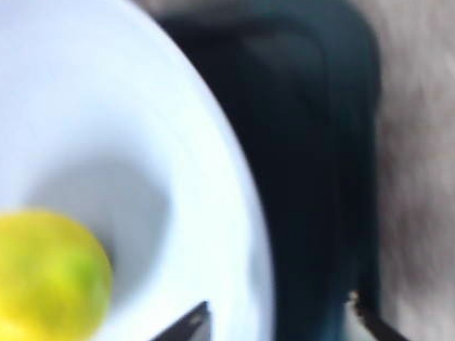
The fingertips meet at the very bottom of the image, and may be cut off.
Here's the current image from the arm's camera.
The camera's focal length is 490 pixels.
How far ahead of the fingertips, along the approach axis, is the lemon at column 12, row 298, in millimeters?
10 mm
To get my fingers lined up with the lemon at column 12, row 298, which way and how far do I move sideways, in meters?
left by 0.072 m
